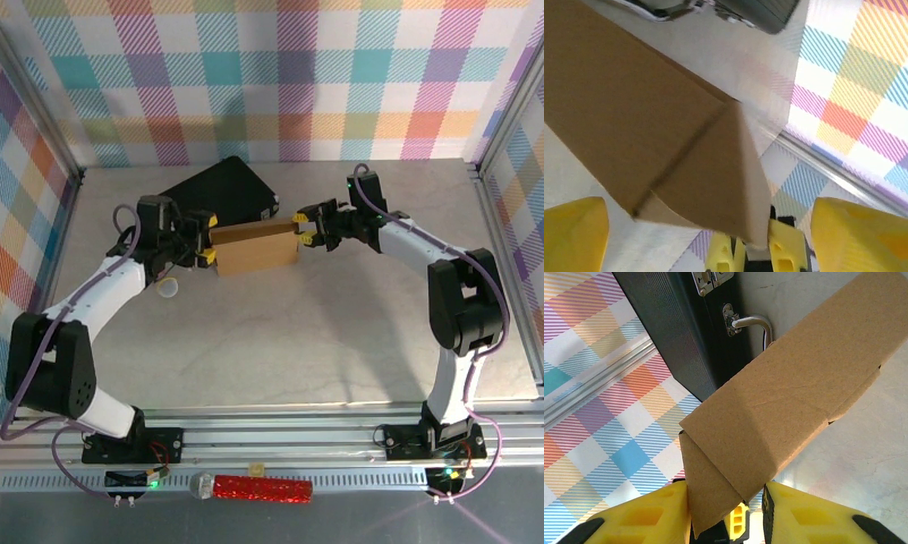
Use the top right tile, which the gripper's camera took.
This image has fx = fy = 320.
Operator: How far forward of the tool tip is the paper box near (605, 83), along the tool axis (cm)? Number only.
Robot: 2.7
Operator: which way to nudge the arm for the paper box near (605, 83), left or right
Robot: left
